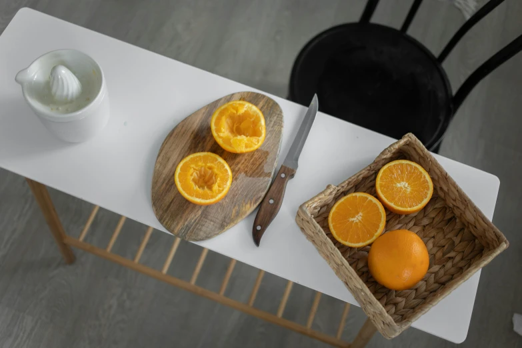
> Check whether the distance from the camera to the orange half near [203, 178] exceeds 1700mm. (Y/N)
N
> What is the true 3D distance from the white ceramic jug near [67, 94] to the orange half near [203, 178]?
21.2cm
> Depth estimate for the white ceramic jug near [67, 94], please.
97.8cm
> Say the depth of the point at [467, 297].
103.9cm
